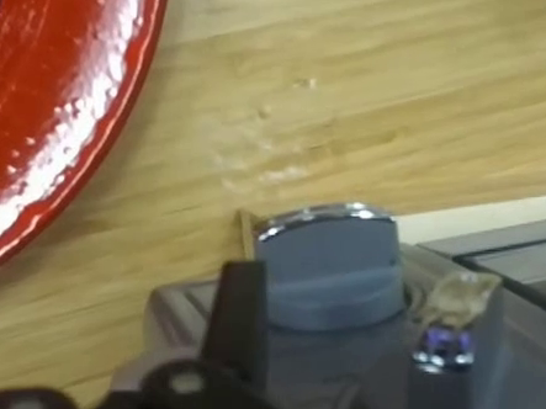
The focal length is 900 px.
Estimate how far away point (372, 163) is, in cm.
33.0
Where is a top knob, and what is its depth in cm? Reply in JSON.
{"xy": [467, 393], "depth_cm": 14.0}
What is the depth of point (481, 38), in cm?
34.1
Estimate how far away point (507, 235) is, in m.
0.26
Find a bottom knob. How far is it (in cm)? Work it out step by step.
Position in the image: (332, 270)
Edge pixels: (317, 206), (329, 330)
Span in pixels = √((329 - 317)² + (330 - 206)²) = 125 px
Physical span ≈ 2.7 cm
Distance = focal length · physical span / span in pixels = 900 · 2.7 / 125 = 19.4 cm
